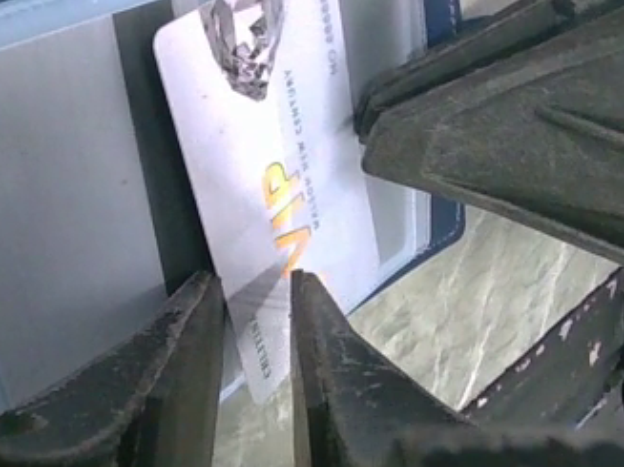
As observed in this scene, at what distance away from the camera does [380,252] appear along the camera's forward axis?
198mm

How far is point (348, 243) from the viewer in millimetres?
183

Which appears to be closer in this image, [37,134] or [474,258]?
[37,134]

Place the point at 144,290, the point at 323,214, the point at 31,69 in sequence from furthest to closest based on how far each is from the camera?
1. the point at 323,214
2. the point at 144,290
3. the point at 31,69

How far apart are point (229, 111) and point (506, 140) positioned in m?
0.056

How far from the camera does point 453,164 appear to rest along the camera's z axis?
154 millimetres

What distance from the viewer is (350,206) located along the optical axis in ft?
0.589

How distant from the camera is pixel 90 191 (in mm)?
128

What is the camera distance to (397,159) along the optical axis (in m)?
0.154

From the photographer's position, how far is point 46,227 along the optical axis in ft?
0.406

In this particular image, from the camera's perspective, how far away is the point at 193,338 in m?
0.116

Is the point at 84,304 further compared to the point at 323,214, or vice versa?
the point at 323,214

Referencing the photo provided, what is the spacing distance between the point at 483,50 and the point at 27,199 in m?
0.100

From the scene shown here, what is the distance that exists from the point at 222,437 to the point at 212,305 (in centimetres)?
5.8

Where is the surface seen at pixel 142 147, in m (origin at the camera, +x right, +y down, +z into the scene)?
(-0.031, -0.016, 0.134)

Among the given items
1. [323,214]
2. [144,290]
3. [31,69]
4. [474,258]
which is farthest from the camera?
[474,258]

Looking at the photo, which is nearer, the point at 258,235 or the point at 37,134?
the point at 37,134

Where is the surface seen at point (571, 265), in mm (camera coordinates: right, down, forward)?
(103, 13, 302)

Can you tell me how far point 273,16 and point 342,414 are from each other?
0.087 m

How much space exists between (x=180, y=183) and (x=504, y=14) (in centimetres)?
8.0

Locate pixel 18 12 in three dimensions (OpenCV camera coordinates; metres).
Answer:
(-0.045, -0.034, 0.111)

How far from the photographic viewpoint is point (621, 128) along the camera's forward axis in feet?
0.486

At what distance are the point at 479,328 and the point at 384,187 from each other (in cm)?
9.3
